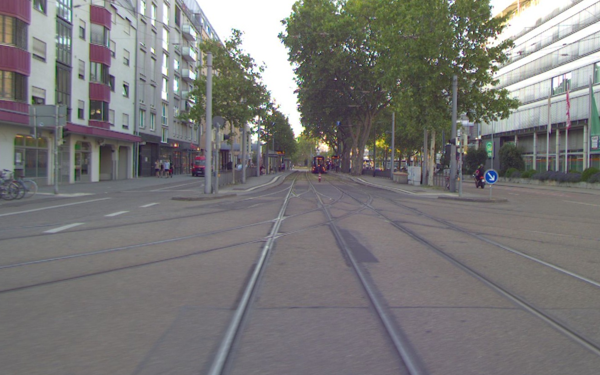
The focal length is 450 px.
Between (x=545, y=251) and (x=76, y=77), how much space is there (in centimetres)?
3273

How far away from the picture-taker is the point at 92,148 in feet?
116

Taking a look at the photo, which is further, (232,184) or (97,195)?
(232,184)

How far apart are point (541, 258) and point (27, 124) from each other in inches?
1114

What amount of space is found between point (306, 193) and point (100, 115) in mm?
20593

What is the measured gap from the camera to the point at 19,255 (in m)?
7.56

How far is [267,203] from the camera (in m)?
17.4

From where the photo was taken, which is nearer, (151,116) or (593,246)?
(593,246)

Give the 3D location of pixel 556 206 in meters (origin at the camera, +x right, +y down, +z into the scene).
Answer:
(10.47, 0.74, 17.80)

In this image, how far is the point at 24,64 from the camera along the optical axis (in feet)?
82.4

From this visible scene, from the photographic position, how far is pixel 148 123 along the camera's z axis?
158 feet

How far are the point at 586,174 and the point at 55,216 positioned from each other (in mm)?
38437

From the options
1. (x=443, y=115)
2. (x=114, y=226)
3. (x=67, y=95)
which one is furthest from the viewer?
(x=67, y=95)

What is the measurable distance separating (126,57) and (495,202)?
35282 mm

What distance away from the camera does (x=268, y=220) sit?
40.4 feet

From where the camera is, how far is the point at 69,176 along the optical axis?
3209 cm

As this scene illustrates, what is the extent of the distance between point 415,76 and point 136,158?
2768 centimetres

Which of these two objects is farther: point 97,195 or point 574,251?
point 97,195

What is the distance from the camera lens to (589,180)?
35271 mm

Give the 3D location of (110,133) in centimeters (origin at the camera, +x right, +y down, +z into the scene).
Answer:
(-1452, -404, 3549)

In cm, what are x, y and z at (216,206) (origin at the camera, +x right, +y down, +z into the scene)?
(-287, 62, 1600)

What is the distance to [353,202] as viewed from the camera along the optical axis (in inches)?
726

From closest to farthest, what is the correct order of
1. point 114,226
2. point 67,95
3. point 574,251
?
point 574,251, point 114,226, point 67,95
